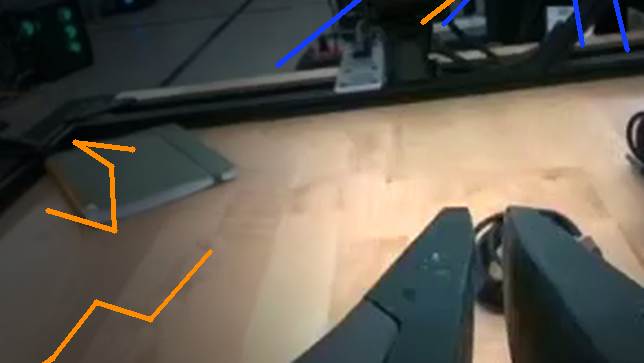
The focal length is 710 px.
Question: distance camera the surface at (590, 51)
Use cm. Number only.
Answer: 76.1

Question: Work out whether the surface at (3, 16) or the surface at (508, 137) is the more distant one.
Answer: surface at (3, 16)

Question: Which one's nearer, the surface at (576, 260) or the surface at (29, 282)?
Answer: surface at (576, 260)

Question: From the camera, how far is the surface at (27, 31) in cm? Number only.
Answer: 472.2

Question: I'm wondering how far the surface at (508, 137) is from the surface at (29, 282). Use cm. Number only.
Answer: 39.5

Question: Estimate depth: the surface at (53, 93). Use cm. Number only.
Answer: 443.0

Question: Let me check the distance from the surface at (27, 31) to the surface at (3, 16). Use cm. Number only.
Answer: 16.1

